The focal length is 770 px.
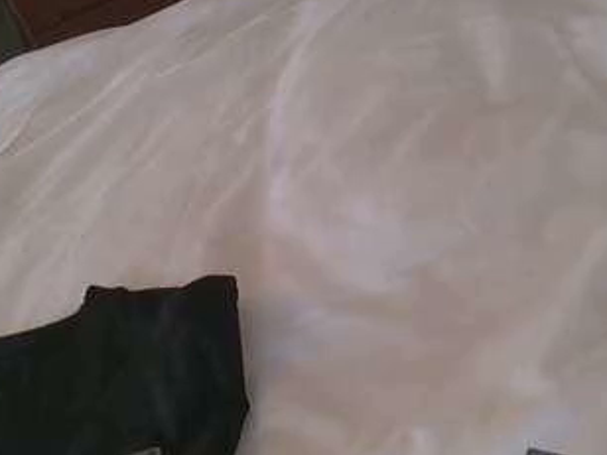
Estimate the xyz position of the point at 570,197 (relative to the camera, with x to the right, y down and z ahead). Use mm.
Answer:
(156, -17, 451)

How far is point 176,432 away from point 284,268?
15.0 cm

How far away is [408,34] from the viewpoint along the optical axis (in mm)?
757

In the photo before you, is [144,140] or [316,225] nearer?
[316,225]

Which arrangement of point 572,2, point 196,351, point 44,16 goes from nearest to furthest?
1. point 196,351
2. point 572,2
3. point 44,16

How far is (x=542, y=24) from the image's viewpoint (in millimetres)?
670

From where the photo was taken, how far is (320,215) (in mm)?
545

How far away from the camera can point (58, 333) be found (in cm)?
52.1

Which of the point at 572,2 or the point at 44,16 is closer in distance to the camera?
the point at 572,2

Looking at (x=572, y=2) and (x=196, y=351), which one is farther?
(x=572, y=2)

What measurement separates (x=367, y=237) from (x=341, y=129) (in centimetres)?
15.8

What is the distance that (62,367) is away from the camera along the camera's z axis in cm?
48.6

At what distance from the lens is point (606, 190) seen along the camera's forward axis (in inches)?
17.37

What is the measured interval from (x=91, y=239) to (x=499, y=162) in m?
0.343

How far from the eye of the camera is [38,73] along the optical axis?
132.5cm

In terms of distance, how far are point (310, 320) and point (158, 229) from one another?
0.209m

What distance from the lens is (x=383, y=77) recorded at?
69.0 centimetres

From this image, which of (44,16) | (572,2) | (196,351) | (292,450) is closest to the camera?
(292,450)

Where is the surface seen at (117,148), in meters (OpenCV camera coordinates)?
(-0.197, -0.082, 0.827)

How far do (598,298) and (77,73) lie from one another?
1007 mm

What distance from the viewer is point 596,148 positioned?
1.586 feet

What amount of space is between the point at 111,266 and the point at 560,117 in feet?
1.139

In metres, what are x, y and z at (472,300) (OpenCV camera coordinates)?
(0.090, 0.040, 0.411)
